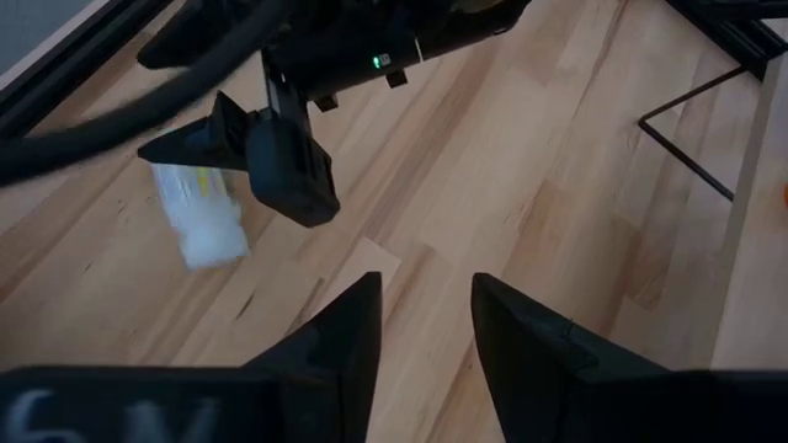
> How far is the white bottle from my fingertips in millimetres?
234
